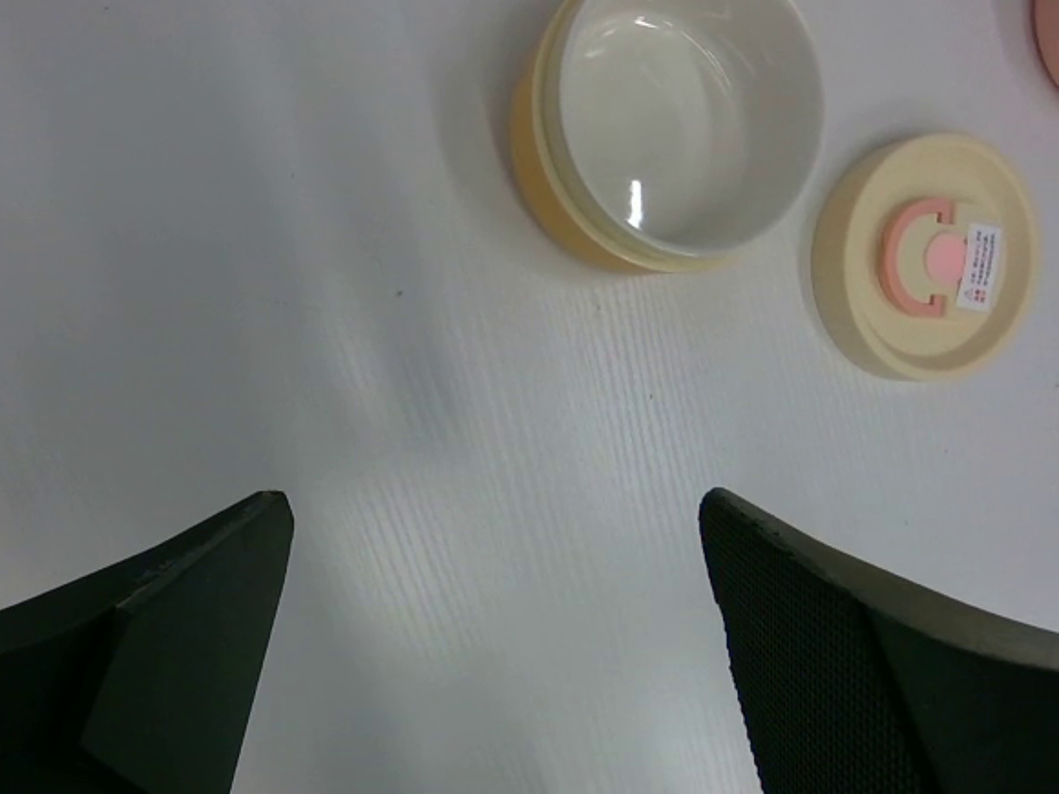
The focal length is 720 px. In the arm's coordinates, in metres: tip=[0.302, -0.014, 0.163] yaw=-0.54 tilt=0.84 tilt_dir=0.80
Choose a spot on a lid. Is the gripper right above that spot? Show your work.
Lid: pixel (926, 234)
Going straight down, the gripper lands at: (405, 445)
Error right in the image ≈ 0.240 m
Error up in the image ≈ 0.093 m
Image right, in the arm's axes = (cos(yaw), sin(yaw)) = (cos(-0.54), sin(-0.54)) = (0.858, -0.514)
Image up, in the arm's axes = (-sin(yaw), cos(yaw)) = (0.514, 0.858)
Move = error right · image right + error up · image up = 0.240 · (0.858, -0.514) + 0.093 · (0.514, 0.858) = (0.254, -0.044) m
New position = tip + move = (0.302, -0.014) + (0.254, -0.044) = (0.556, -0.058) m
Distance to move = √(0.254² + (-0.044)²) = 0.258 m
Lined up (within 0.02 m)? 0.258 ≥ 0.02, so no
